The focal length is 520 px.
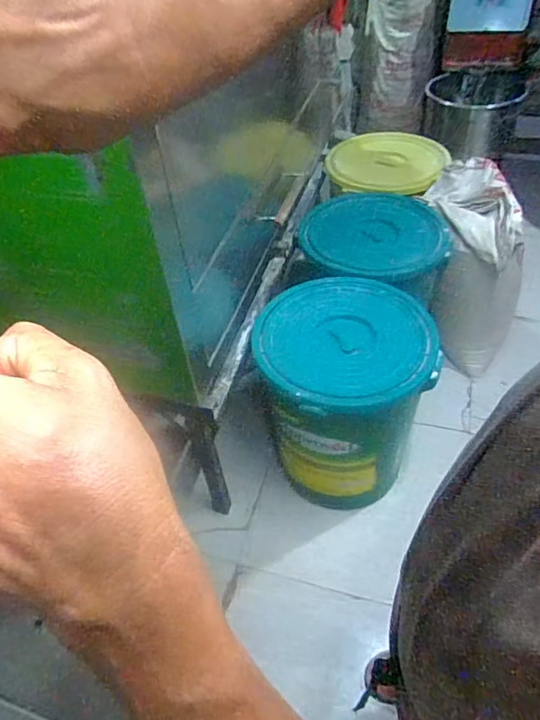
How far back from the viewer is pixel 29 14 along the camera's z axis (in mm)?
174

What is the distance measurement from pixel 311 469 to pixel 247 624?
42.6 centimetres

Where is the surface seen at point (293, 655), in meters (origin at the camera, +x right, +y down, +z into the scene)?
(0.058, 0.723, 1.267)

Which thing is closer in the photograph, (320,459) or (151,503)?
(151,503)

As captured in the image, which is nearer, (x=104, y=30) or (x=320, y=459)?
(x=104, y=30)

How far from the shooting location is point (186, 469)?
5.006ft

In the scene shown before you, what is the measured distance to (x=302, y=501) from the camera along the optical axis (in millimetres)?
1562

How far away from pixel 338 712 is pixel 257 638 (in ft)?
0.809

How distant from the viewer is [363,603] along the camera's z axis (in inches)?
52.36

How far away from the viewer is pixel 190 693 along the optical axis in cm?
17.5

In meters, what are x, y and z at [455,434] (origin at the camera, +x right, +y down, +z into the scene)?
(0.618, 0.249, 1.721)

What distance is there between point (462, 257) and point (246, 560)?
1.055 m

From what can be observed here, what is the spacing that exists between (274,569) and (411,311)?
2.575 ft

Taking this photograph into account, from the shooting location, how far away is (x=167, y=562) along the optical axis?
0.174 metres

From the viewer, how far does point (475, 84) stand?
2.465 metres

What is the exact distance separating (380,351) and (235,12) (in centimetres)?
108.1

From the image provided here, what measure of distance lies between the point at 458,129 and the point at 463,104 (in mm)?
119

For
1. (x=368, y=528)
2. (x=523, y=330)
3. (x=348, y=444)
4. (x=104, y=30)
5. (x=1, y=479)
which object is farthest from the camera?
(x=523, y=330)

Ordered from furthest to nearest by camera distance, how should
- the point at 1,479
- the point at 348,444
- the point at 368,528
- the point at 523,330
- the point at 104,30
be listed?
the point at 523,330, the point at 368,528, the point at 348,444, the point at 104,30, the point at 1,479

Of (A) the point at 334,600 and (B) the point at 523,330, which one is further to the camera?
(B) the point at 523,330

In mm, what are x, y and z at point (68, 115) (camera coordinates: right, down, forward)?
(-77, -94, 198)

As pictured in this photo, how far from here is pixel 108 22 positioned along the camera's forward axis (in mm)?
182

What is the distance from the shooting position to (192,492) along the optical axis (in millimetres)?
1510
